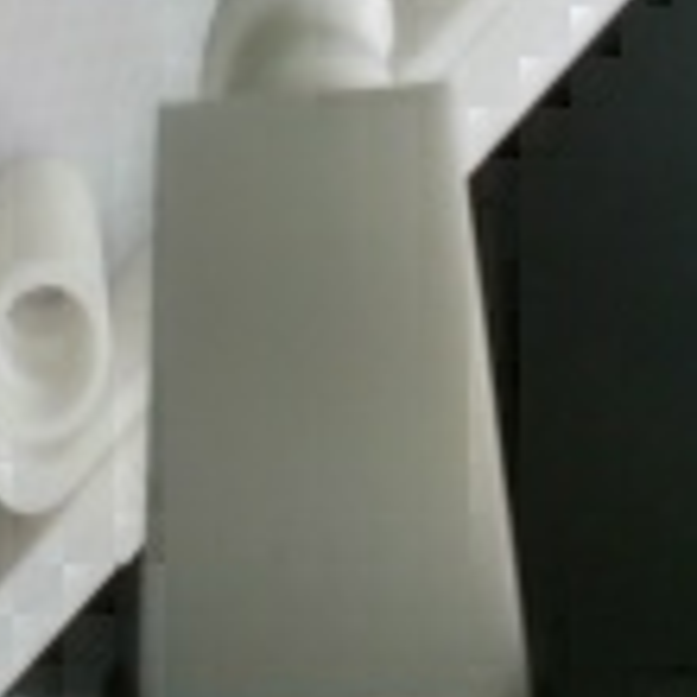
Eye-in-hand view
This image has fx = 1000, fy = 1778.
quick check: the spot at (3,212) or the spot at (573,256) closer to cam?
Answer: Weighing the spot at (3,212) against the spot at (573,256) for camera distance, the nearer is the spot at (3,212).
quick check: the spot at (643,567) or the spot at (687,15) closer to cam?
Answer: Weighing the spot at (643,567) against the spot at (687,15) for camera distance, the nearer is the spot at (687,15).
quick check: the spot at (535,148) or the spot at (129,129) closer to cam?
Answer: Weighing the spot at (535,148) against the spot at (129,129) for camera distance, the nearer is the spot at (129,129).
